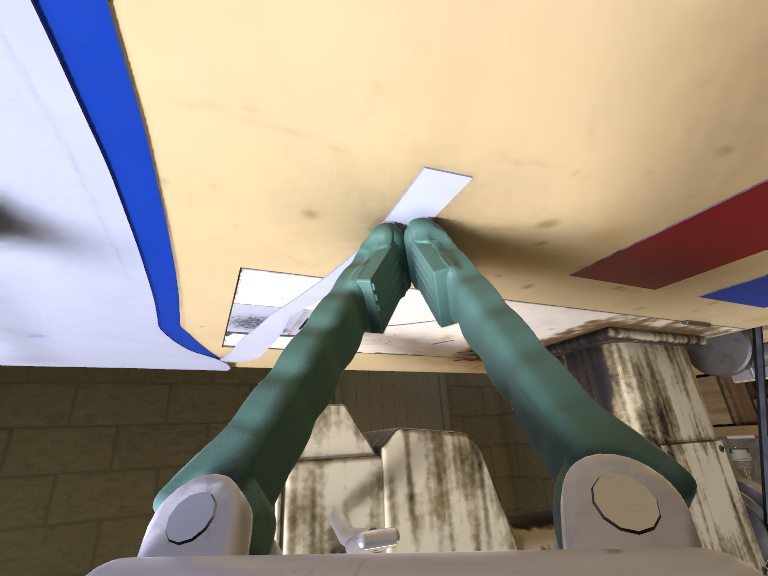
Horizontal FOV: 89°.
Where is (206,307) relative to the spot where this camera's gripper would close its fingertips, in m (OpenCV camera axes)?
(-0.126, 0.029, 0.076)

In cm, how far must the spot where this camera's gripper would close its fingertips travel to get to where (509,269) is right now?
7.5

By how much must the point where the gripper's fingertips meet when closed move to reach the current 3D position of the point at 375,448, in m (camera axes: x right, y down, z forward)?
(-0.016, 0.122, 0.081)

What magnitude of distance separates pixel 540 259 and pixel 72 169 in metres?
0.20

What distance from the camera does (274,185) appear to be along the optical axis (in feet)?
0.46

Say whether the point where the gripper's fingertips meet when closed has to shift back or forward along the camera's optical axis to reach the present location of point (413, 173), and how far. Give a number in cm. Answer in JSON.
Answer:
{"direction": "back", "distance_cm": 3.9}

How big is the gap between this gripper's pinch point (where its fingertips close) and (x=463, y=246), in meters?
0.03

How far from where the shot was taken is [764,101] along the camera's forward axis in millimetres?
115

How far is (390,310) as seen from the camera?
15.5 cm

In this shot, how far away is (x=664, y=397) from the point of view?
1.161 feet

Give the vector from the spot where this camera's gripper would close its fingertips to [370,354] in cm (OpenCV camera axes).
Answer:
(-2.5, 8.6, 23.2)

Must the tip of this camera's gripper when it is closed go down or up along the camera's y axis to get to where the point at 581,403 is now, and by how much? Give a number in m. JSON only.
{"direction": "down", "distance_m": 0.041}

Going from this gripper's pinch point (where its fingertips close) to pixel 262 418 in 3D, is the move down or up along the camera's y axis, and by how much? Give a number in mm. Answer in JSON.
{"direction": "down", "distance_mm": 48}

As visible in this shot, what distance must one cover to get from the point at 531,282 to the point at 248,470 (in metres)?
0.20

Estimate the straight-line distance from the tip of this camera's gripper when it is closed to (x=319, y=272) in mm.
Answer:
58

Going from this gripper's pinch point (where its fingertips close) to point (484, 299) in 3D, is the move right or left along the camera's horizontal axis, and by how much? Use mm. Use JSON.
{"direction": "right", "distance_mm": 20}

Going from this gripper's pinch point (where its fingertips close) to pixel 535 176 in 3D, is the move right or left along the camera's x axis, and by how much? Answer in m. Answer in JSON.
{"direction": "right", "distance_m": 0.045}

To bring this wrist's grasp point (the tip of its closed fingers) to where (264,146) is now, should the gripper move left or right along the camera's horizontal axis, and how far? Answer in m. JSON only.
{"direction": "left", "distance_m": 0.048}

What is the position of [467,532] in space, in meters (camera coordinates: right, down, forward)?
(0.054, 0.158, 0.250)

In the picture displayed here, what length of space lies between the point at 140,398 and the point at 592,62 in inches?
103.62
